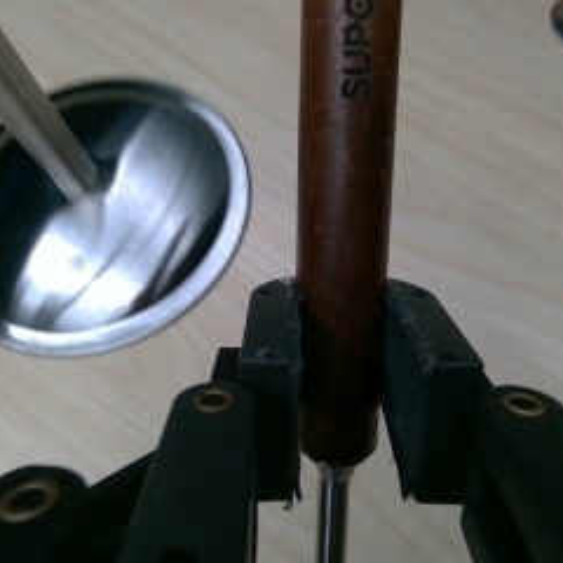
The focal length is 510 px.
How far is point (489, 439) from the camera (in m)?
0.063
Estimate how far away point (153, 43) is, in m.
0.274
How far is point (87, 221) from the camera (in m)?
0.231
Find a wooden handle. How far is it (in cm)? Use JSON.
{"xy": [348, 26], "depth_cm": 7.4}
